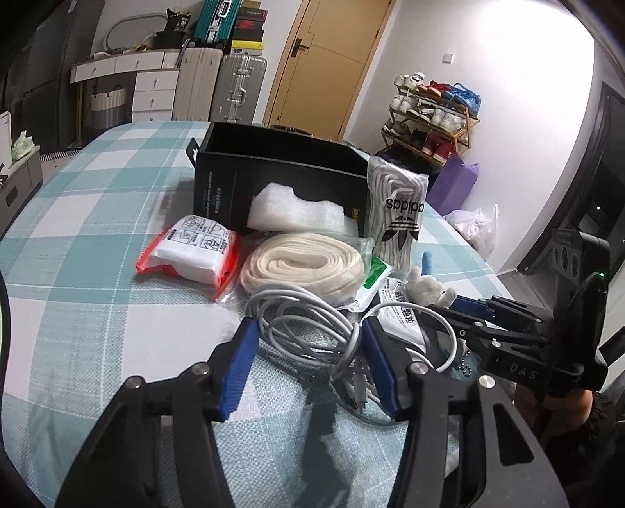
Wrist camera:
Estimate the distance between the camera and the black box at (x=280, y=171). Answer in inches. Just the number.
6.7

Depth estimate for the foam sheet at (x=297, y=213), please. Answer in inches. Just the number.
6.6

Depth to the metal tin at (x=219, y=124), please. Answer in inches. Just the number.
can't see any metal tin

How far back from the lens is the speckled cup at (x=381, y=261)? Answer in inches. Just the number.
not in frame

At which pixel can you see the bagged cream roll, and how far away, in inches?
(x=305, y=265), 6.1 inches

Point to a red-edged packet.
(x=191, y=245)

